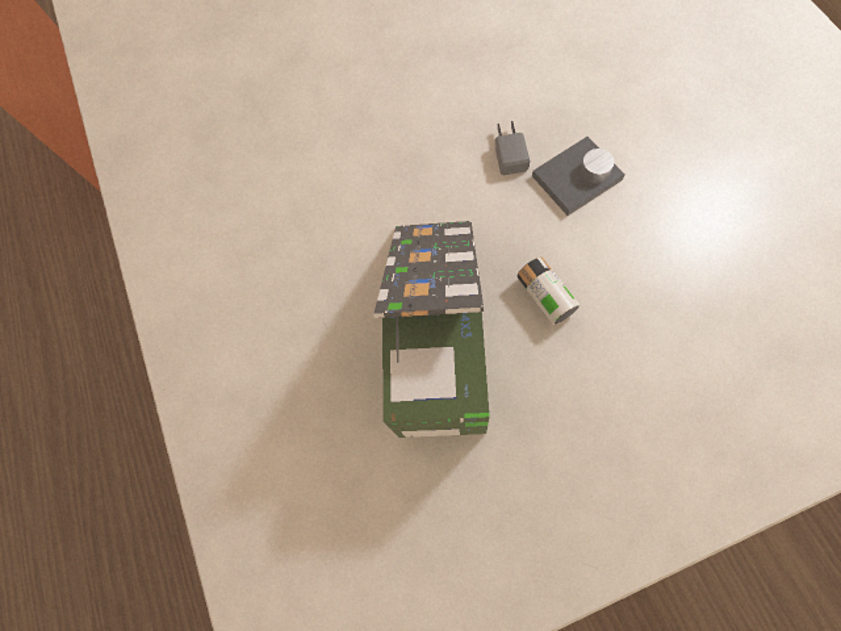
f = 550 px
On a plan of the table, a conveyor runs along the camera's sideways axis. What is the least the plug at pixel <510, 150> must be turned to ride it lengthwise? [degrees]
82
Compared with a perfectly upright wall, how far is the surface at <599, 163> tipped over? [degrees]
90
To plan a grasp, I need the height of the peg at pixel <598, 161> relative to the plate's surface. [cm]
1.4
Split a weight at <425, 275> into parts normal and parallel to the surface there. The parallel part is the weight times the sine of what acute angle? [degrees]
43
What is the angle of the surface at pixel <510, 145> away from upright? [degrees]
90
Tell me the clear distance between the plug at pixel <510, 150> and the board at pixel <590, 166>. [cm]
0.6
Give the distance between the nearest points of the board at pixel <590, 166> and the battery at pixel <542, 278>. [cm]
5.3
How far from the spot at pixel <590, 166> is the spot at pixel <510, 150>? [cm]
7.0
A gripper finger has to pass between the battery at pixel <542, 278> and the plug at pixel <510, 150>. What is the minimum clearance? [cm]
9.2
